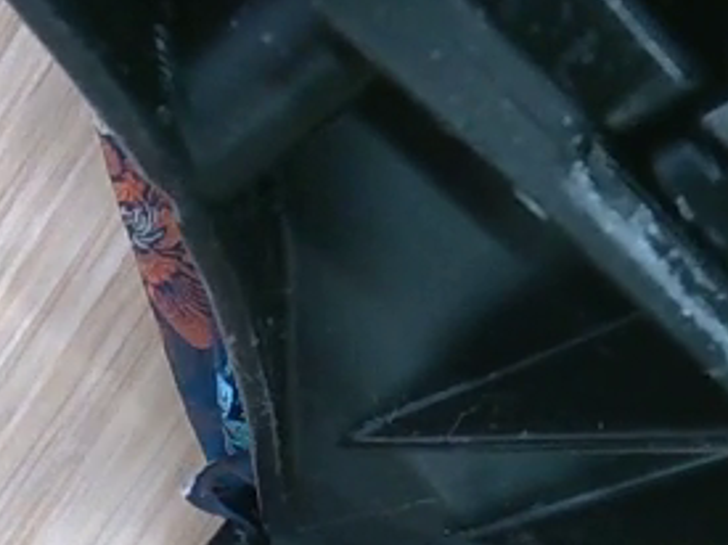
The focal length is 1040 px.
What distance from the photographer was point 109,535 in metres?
0.148

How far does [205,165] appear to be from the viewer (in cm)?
6.2

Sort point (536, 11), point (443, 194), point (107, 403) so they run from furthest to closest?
point (107, 403) > point (443, 194) > point (536, 11)

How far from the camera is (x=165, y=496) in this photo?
148mm

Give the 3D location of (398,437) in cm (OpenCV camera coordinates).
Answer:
(0.3, 1.5, 9.4)

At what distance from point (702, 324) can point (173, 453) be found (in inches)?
4.10

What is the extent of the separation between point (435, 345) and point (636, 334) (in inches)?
0.66

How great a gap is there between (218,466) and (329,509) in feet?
0.090

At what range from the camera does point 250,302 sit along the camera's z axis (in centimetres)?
7.8

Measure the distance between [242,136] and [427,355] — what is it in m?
0.033

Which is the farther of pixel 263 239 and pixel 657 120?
pixel 263 239

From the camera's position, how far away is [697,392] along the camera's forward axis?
0.073m

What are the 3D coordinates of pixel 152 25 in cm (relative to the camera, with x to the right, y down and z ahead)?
(-1.1, -1.3, 5.7)

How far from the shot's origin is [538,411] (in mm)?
83

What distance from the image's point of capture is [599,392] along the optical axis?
0.260 feet

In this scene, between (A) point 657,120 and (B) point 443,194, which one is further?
(B) point 443,194

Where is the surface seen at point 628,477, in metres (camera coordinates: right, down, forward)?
(0.025, 0.019, 0.096)

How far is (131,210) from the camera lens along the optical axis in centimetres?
13.3

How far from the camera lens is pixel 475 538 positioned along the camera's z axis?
109mm

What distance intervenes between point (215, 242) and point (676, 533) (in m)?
0.051

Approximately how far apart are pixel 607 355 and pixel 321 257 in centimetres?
2.3

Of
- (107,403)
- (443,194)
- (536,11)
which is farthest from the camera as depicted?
(107,403)

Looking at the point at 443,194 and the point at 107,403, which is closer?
the point at 443,194
